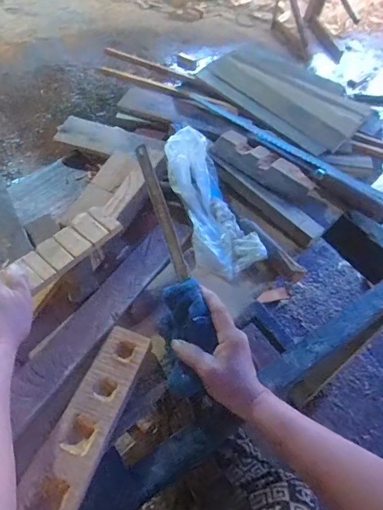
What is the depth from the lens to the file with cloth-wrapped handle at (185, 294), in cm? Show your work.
Edge pixels: (143, 144), (178, 396)
Physical size across the line of sight ~ 31.0 cm
Size in pixels = sqrt((178 - 143)**2 + (396 - 144)**2) = 254 px
Focal length ~ 390 px
Depth = focal length * physical size / size in pixels = 390 * 31.0 / 254 = 47.6 cm
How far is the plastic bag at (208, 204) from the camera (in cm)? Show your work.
Edge pixels: (167, 139), (240, 273)
Physical size across the line of sight ~ 23.0 cm
Size in pixels = sqrt((240 - 167)**2 + (273 - 139)**2) = 153 px
Depth = focal length * physical size / size in pixels = 390 * 23.0 / 153 = 58.6 cm
